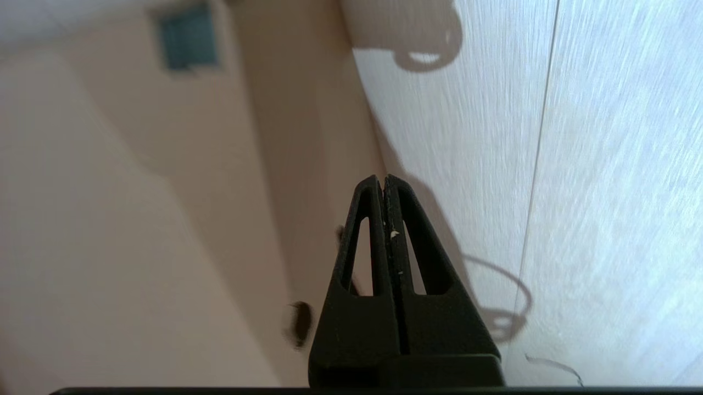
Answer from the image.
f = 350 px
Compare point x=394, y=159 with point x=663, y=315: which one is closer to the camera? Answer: point x=394, y=159
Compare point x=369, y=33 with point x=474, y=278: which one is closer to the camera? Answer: point x=369, y=33
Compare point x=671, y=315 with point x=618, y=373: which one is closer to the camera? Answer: point x=671, y=315
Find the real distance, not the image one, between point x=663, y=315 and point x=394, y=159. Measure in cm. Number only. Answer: 36.4
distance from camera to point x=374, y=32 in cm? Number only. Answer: 25.4
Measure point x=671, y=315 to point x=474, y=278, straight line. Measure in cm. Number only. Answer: 21.6
